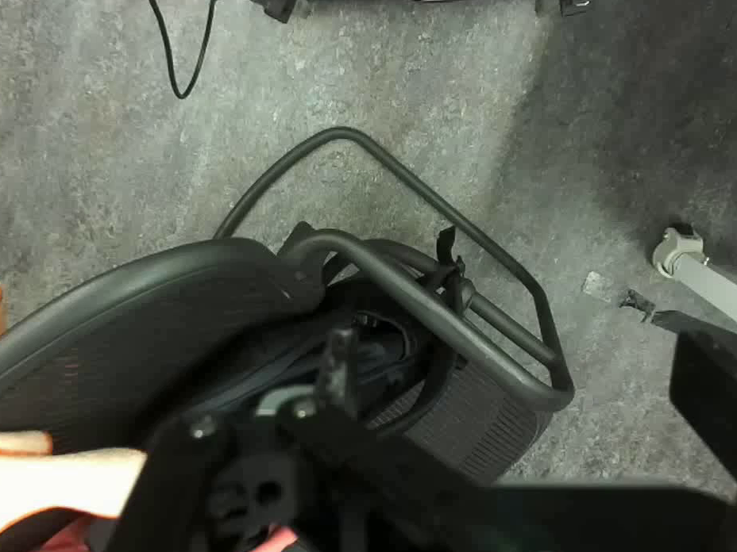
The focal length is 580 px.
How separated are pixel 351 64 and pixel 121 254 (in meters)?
0.666

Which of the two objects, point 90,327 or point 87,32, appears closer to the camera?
point 90,327

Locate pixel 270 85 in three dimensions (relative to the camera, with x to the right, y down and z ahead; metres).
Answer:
(-0.201, -0.394, 1.216)

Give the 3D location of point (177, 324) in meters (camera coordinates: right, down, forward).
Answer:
(-0.137, 0.035, 0.426)

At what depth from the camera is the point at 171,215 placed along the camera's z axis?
1313 mm

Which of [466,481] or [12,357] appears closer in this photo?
[466,481]

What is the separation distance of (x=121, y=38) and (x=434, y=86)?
0.642 meters

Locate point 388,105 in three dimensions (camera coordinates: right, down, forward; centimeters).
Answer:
(4.3, -35.4, 121.0)

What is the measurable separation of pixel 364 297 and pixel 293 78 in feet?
2.268

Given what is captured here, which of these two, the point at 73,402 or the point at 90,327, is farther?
the point at 73,402

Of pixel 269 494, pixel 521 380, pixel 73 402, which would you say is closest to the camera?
pixel 269 494

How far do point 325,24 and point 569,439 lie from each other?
3.601 ft

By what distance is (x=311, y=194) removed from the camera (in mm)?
1279

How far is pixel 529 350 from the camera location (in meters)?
0.822

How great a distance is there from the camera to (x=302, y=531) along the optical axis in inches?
4.47

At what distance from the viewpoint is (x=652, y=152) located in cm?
120.1

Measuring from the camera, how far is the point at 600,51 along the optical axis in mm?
1151

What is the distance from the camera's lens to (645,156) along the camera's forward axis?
47.42 inches

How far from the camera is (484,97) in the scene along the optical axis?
1192 millimetres

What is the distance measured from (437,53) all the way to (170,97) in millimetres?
560

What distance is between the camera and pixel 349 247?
591 mm

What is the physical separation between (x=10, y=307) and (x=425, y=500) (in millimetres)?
1567

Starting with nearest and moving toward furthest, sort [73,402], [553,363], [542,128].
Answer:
[73,402] < [553,363] < [542,128]
